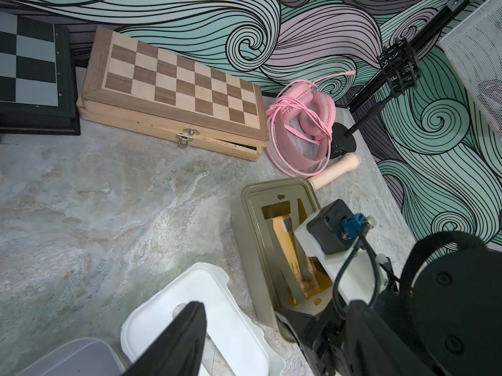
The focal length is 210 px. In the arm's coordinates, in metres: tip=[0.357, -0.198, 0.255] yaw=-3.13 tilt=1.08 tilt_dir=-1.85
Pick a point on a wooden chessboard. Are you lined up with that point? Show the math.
Wooden chessboard: pixel (143, 80)
Spot straight below the gripper: (187, 322)
Offset right in the image ≈ -0.140 m
Offset up in the image ≈ 0.307 m
Image right, in the arm's axes = (cos(yaw), sin(yaw)) = (cos(-3.13), sin(-3.13)) = (-1.000, -0.012)
Image up, in the arm's axes = (-sin(yaw), cos(yaw)) = (0.012, -1.000)
Move = offset right × image right + offset up × image up = -0.140 × (-1.000, -0.012) + 0.307 × (0.012, -1.000) = (0.144, -0.305) m
New position = tip + move = (0.357, -0.198) + (0.144, -0.305) = (0.501, -0.503) m
Distance to move = √(0.144² + (-0.305)²) = 0.337 m
Lined up (within 0.02 m)? 0.337 ≥ 0.02, so no
